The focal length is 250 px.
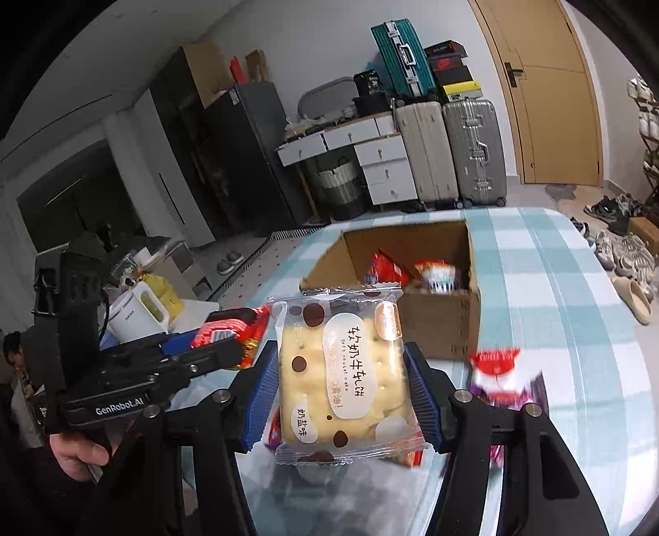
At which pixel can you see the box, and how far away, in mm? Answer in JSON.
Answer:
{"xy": [437, 326], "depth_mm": 238}

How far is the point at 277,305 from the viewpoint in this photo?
122 mm

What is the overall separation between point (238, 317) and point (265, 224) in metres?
2.363

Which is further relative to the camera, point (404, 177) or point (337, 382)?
point (404, 177)

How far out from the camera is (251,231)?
8.307 feet

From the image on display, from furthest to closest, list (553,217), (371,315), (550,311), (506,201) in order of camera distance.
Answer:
1. (506,201)
2. (553,217)
3. (550,311)
4. (371,315)

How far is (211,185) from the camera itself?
2329mm

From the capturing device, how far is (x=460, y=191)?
1.528m

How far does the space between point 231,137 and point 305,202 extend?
0.940 metres

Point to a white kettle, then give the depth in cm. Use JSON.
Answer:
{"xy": [140, 313], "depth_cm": 58.0}

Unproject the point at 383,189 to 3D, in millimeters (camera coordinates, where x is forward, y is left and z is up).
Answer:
(1745, -308, 703)

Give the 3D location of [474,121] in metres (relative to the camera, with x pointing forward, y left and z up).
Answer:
(1.149, -0.814, 1.001)

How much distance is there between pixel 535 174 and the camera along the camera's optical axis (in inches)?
60.18

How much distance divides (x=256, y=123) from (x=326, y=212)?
3.310 feet

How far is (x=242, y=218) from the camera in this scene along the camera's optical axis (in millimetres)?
2479

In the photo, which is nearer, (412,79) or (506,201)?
(412,79)

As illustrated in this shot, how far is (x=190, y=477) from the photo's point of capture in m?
0.204

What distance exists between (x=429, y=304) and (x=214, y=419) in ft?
0.667

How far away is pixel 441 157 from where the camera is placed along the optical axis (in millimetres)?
1413
